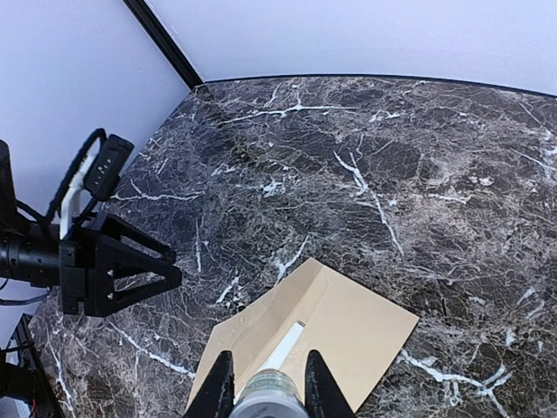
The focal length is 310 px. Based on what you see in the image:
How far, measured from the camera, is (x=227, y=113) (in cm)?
56.7

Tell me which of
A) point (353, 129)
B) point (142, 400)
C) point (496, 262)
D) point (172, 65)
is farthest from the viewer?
point (172, 65)

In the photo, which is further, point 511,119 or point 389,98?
point 389,98

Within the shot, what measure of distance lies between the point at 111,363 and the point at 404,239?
0.912ft

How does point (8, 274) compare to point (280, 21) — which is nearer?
point (8, 274)

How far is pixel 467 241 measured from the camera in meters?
0.260

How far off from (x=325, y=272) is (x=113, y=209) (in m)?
0.453

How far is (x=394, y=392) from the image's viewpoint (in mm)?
216

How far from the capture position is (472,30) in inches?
12.44

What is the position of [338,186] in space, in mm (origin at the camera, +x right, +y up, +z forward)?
(72, 27, 362)

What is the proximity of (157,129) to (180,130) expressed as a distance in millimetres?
145

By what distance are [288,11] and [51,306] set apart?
0.702 metres

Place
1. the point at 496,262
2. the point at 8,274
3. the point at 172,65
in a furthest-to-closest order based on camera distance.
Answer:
the point at 172,65
the point at 496,262
the point at 8,274

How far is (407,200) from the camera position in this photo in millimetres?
313

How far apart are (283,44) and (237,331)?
487 millimetres

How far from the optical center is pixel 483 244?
0.823 ft

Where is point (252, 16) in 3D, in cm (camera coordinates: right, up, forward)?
(-4.6, 35.3, 49.3)

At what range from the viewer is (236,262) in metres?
0.361

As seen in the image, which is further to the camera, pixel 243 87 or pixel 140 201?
pixel 243 87

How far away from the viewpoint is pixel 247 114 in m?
0.533

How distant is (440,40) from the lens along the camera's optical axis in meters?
0.358

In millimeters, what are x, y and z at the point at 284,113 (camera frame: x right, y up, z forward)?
(11, 155, 487)

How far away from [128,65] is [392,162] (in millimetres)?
618
